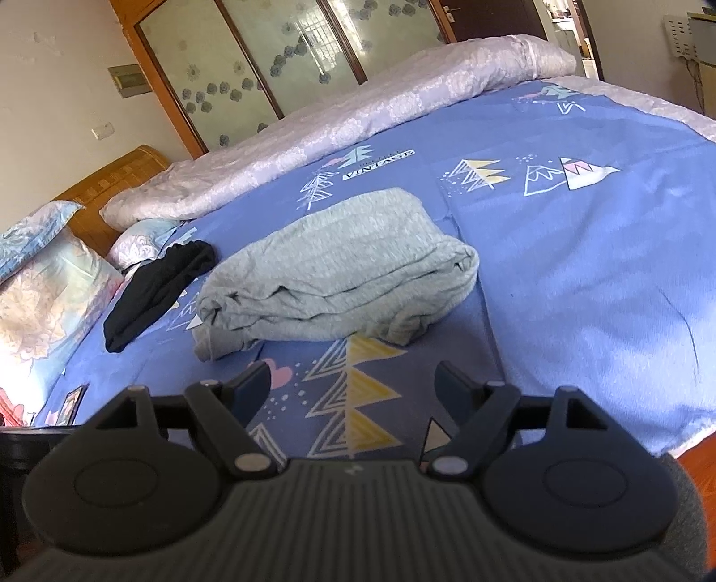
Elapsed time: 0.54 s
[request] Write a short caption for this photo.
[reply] A robot gripper faces a bed with a blue patterned sheet, a grey garment and a black cloth on it.
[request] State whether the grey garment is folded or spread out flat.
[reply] folded
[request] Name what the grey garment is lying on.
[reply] the blue patterned bed sheet
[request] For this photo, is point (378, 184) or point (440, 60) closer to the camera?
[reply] point (378, 184)
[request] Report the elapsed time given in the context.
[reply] 0.54 s
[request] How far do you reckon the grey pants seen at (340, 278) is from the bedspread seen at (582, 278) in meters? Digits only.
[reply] 0.224
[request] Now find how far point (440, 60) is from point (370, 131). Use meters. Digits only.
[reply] 0.461
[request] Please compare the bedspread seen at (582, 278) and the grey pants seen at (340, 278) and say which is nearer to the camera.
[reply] bedspread
